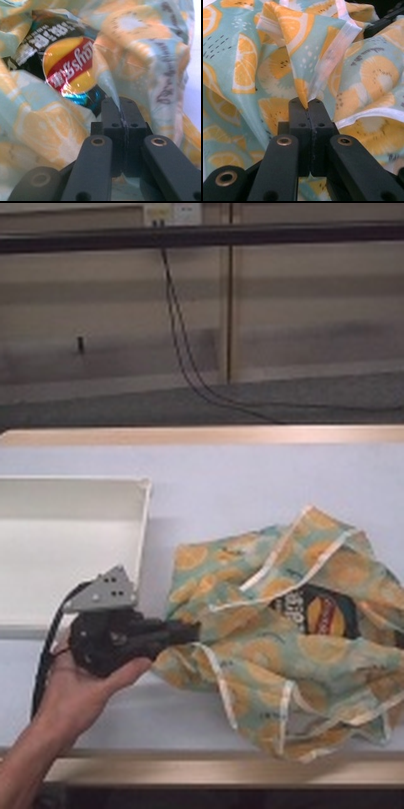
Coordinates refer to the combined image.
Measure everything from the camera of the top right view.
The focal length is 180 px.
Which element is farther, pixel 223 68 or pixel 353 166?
pixel 223 68

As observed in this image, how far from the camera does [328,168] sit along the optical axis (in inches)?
3.12

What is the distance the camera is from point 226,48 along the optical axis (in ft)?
0.373

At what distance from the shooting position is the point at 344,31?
11.8cm

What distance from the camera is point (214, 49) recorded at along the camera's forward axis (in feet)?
0.375

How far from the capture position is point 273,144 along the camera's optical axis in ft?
0.223

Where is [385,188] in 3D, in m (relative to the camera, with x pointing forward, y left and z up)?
(0.051, -0.022, -0.024)

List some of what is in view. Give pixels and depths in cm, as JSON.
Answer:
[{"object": "orange-slice fabric", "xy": [276, 71], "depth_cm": 14.2}]

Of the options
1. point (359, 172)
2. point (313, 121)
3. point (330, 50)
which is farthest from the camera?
point (330, 50)

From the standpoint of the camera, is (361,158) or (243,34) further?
(243,34)

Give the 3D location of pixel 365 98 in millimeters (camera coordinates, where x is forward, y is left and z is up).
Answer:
(139, -45, 2)

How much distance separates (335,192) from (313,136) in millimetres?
23

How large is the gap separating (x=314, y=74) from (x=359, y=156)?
6.0cm

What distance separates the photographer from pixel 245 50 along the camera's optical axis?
11.2 centimetres

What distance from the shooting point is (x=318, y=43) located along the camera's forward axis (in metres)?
0.109

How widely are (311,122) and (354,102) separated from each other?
0.196 ft

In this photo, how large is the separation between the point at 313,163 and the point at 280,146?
0.022m

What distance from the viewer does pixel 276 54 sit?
0.480 feet
